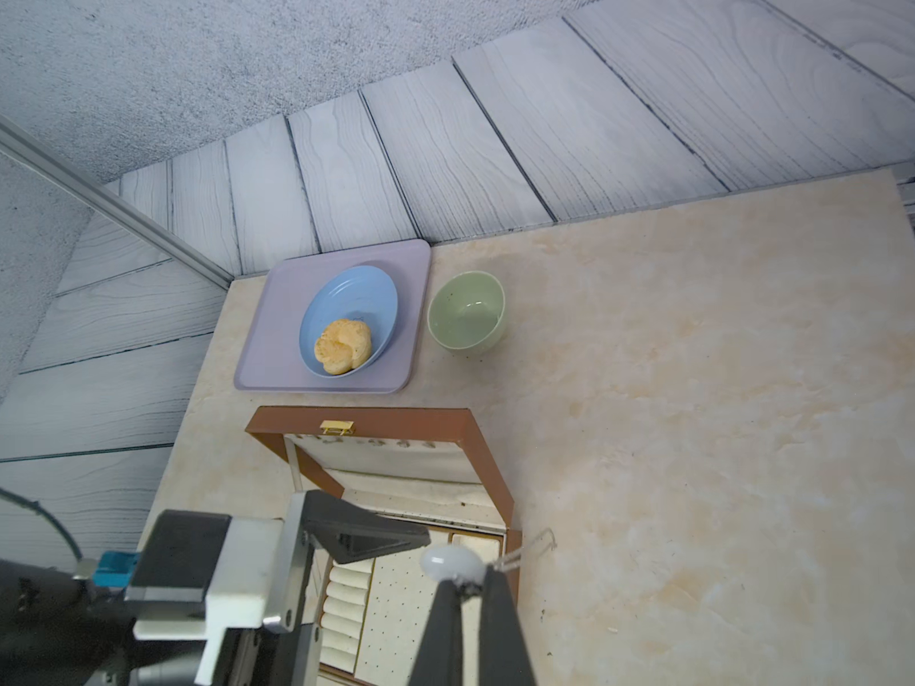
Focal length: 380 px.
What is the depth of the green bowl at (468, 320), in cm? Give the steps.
Real span ≈ 11.2 cm
Edge pixels: (428, 312), (505, 312)
Span in the image = 505 - 428 = 77 px
Distance from the camera = focal length · real span / span in the image = 380 · 11.2 / 77 = 55.3 cm
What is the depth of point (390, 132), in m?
0.530
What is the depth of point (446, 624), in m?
0.075
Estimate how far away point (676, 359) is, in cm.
46.1
